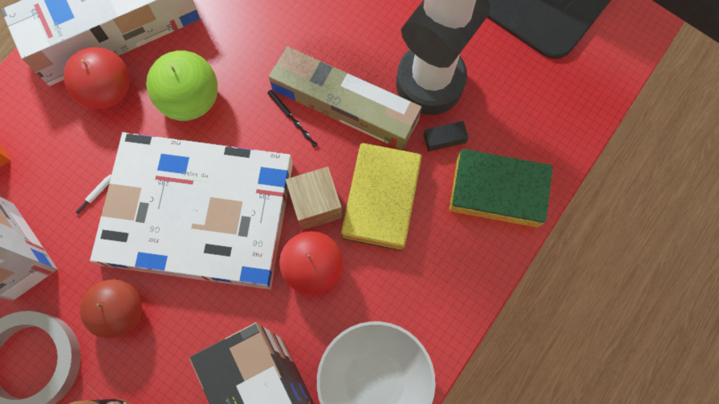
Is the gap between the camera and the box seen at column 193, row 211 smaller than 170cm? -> Yes.
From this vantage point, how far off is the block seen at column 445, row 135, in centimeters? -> 75.1cm.
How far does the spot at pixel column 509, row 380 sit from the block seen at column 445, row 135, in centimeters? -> 102.8cm.
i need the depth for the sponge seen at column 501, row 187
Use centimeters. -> 72.4cm.
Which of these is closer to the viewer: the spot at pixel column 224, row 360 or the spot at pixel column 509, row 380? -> The spot at pixel column 224, row 360.
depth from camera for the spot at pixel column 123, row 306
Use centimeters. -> 66.3cm.
